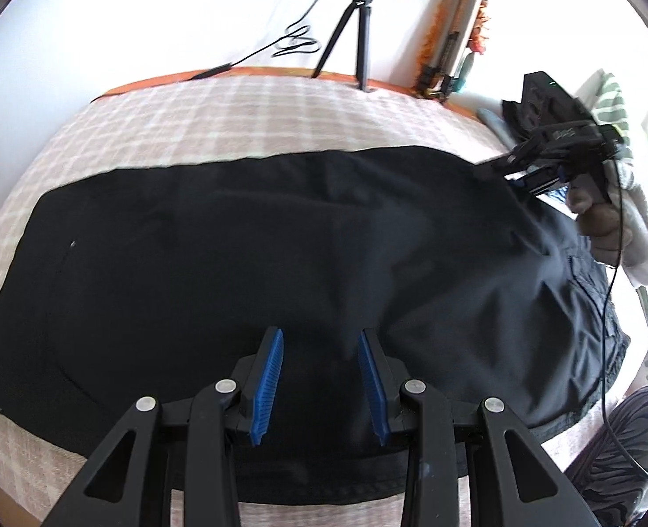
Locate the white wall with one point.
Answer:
[152,25]

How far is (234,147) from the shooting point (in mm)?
225

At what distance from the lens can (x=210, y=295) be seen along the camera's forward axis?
14.4cm

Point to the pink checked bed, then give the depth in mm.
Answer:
(214, 113), 260 mm

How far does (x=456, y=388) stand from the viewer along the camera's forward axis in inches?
4.95

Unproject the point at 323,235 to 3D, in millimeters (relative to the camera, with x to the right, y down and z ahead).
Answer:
(0, -19, 179)

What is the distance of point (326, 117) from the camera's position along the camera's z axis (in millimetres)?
284

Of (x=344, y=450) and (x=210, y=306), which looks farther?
(x=210, y=306)

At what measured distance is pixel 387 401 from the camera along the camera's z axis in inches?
2.79

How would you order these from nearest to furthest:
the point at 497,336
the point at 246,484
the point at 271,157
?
1. the point at 246,484
2. the point at 497,336
3. the point at 271,157

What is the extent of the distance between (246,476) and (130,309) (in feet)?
0.370

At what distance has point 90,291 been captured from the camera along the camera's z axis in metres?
0.126

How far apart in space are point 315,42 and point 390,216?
380 millimetres

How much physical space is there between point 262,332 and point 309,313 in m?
0.027

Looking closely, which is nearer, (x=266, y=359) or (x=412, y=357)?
(x=266, y=359)

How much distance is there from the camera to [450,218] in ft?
0.675

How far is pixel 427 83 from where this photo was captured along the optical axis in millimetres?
409

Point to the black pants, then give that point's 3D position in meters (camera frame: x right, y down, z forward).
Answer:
(241, 250), at (-0.052, -0.008, 0.163)

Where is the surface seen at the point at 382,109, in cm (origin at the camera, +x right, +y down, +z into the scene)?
(8.6, -22.3, 33.9)

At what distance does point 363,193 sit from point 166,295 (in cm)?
15.6
